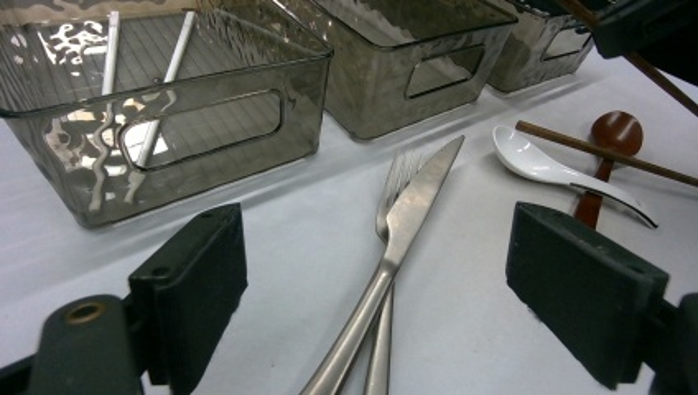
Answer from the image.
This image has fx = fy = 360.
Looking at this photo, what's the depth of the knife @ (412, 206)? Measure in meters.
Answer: 0.214 meters, roughly.
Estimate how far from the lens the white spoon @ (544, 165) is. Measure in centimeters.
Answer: It's 27.1 centimeters away.
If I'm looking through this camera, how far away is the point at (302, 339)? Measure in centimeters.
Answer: Roughly 17.0 centimeters.
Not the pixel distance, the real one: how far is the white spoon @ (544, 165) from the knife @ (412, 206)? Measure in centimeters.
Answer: 12.8 centimeters
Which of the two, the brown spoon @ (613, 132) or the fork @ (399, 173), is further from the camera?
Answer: The brown spoon is the more distant one.
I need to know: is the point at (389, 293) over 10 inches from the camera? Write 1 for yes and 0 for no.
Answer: 0
